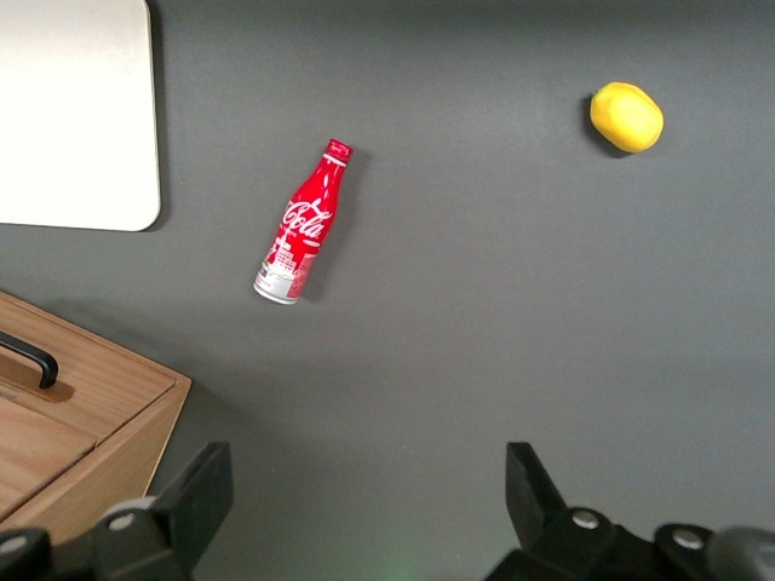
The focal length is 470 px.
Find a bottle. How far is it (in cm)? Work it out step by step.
Pixel: (310, 211)
Edge pixels: (271, 299), (341, 141)
Apparent size = sqrt((341 - 271)^2 + (299 - 141)^2) = 173 px
Actual size: about 18.7 cm
Distance = focal length * actual size / apparent size = 470 * 18.7 / 173 = 50.8 cm
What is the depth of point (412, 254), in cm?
55.1
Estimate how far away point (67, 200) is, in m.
0.544
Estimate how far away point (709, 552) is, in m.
0.086
